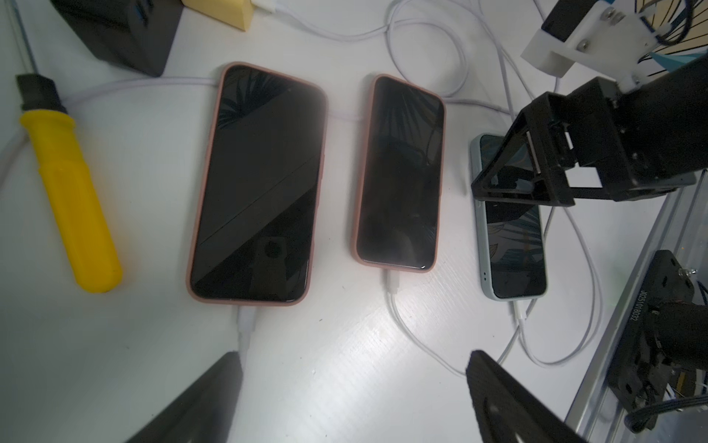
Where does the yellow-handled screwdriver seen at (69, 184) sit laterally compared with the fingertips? left by 14.7 centimeters
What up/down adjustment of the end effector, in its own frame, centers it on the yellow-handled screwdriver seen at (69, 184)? up by 4.5 centimeters
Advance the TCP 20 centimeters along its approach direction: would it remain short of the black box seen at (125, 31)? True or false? false
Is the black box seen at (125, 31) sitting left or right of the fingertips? left
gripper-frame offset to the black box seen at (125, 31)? left by 11.7 centimeters; up by 11.2 centimeters; forward by 9.2 centimeters
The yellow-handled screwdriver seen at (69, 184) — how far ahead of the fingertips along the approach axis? 6.0 centimeters
